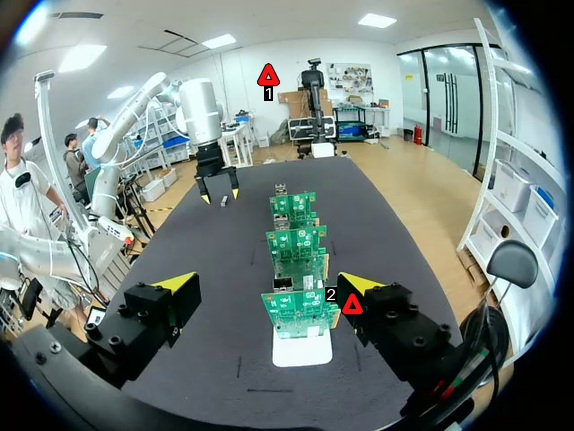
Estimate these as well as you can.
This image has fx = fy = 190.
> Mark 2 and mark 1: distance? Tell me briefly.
That's roughly 4220 millimetres.
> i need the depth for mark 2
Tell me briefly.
The depth is 86 millimetres.
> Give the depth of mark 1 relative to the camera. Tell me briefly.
Around 3193 millimetres.
